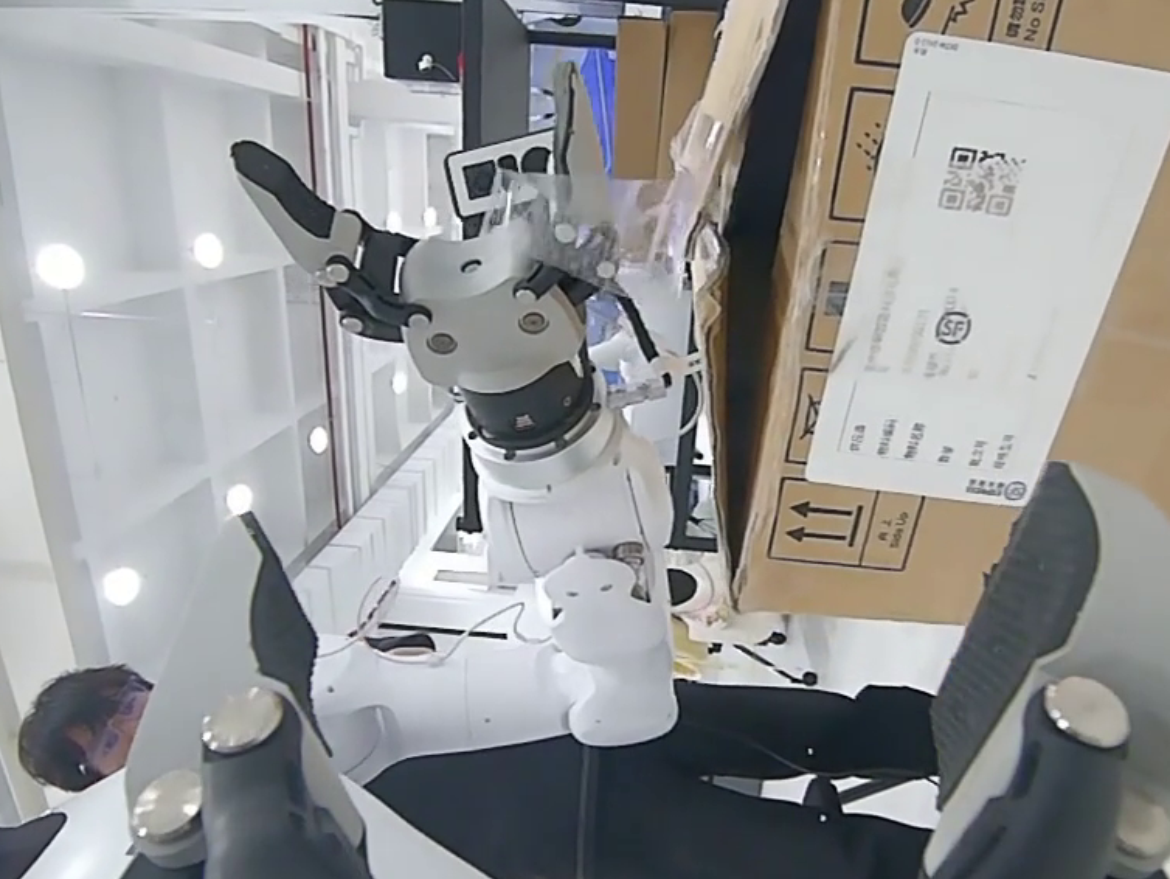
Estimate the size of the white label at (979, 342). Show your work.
Physical size ≈ 13.8 cm
Endpoints: (942, 499), (1050, 53)
Size in pixels = √((1050 − 942)² + (499 − 53)²) = 459 px
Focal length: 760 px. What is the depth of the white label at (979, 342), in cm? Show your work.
Distance = focal length × physical size / size in pixels = 760 × 13.8 / 459 = 22.8 cm
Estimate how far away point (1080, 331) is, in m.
0.229
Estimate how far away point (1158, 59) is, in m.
0.196
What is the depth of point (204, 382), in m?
4.937
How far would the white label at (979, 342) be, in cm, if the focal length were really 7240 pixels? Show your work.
Distance = focal length × physical size / size in pixels = 7240 × 13.8 / 459 = 217.7 cm
